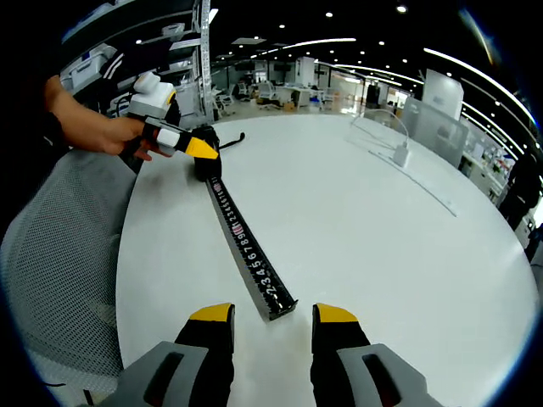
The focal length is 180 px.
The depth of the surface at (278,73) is 4.138 meters.
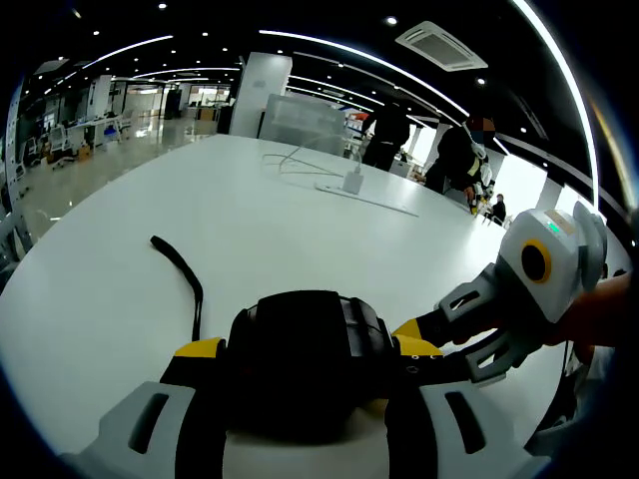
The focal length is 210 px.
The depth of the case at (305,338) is 0.072 meters.
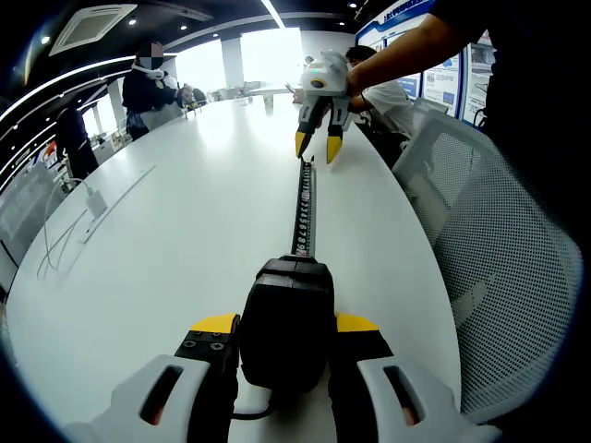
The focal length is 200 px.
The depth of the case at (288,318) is 0.075 meters.
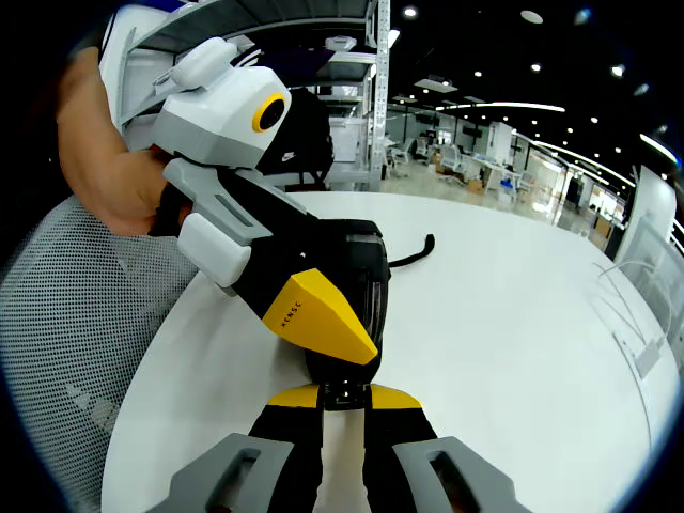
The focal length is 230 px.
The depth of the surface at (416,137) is 4.495 meters.
